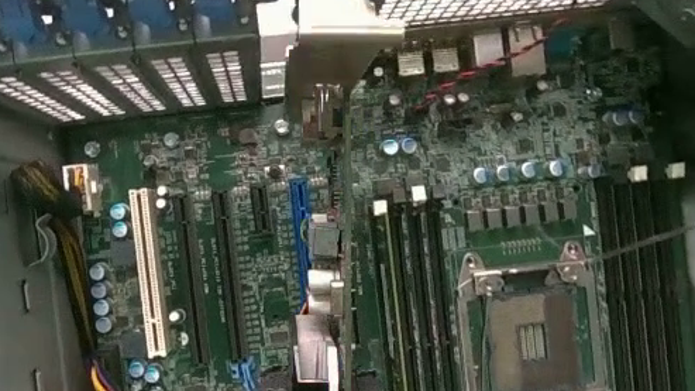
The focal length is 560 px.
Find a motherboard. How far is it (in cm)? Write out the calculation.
Location: (509, 191)
Edge pixels: (94, 317), (684, 267)
Size in the image = sqrt((684 - 94)^2 + (317 - 267)^2) = 592 px
Actual size: about 31.9 cm
Depth = focal length * actual size / size in the image = 560 * 31.9 / 592 = 30.2 cm
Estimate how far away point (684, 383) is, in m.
0.298
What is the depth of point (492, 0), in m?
0.235
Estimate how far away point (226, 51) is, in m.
0.200
